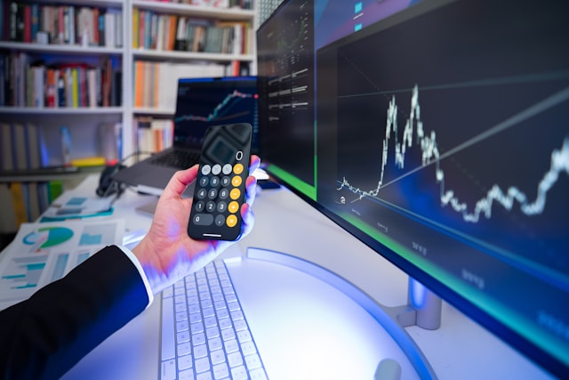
(1) What would the laptop at (195,125) measure tip to tip in mm?
Solution: 380 millimeters.
(2) More than 75 millimeters wide: is that true of the black smartphone at (220,182)? True or false?
Solution: False.
(3) Kindly provide the distance between the laptop at (195,125) and the white shirt cuff at (140,272). I need it in mm.
Solution: 602 millimeters.
(4) Estimate depth: the black smartphone at (220,182). I need it in mm.
Solution: 500 millimeters.
(5) Quick one: depth of the laptop at (195,125) in mm?
Solution: 959 millimeters.
(6) From the image, estimate how long the black smartphone at (220,182) really is. I need it in mm.
Solution: 144 millimeters.
